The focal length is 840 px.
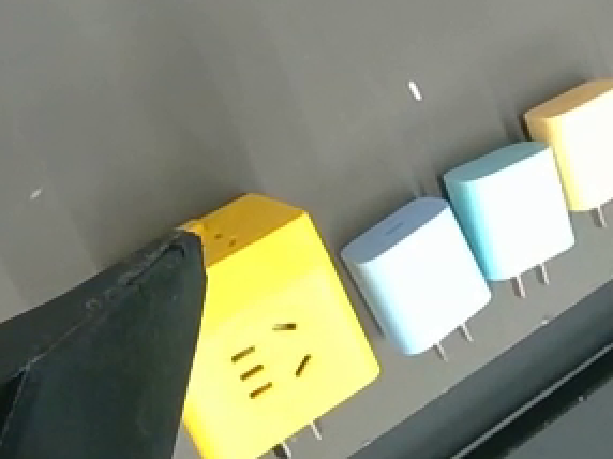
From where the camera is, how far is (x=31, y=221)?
0.28 meters

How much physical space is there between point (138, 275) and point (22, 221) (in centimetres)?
17.3

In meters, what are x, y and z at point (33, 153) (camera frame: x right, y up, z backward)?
(-0.087, 0.025, -0.279)

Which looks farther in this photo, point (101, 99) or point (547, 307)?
point (547, 307)

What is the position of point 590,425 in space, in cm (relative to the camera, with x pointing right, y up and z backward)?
(12.8, -8.8, -37.5)

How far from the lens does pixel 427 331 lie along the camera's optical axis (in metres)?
0.31

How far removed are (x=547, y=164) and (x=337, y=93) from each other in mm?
87

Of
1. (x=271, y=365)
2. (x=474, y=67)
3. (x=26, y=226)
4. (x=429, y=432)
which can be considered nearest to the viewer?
(x=271, y=365)

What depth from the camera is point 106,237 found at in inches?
11.44

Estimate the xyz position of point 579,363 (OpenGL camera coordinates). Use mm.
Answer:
(128, -63, -387)

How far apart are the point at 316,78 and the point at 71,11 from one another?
8.7 centimetres

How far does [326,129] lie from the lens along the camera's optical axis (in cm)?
31.3

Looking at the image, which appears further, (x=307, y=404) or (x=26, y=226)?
(x=26, y=226)

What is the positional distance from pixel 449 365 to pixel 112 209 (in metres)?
0.15

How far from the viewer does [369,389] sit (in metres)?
0.33

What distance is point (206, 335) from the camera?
0.803ft

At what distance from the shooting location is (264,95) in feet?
0.99

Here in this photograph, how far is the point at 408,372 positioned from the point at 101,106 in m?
0.16

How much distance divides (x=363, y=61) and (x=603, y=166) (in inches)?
4.22

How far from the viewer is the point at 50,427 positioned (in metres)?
0.09

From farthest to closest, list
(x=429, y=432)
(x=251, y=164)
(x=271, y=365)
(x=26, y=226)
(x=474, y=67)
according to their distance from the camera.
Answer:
(x=429, y=432) → (x=474, y=67) → (x=251, y=164) → (x=26, y=226) → (x=271, y=365)

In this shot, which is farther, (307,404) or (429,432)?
(429,432)

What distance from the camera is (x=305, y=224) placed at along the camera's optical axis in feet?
0.83
